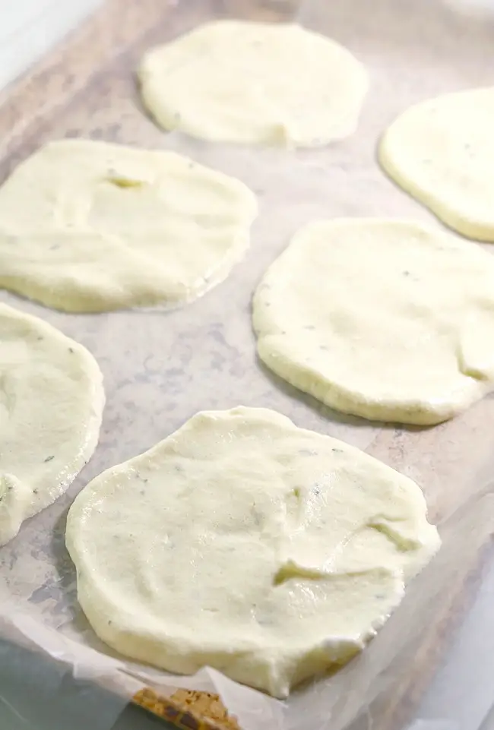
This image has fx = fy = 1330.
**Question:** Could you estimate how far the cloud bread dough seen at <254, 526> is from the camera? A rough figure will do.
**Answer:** 41 centimetres

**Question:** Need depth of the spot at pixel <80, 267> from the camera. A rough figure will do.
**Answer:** 50 centimetres

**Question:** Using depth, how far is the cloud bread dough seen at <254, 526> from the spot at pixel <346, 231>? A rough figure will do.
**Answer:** 15 centimetres

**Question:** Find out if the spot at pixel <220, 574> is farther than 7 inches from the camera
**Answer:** yes

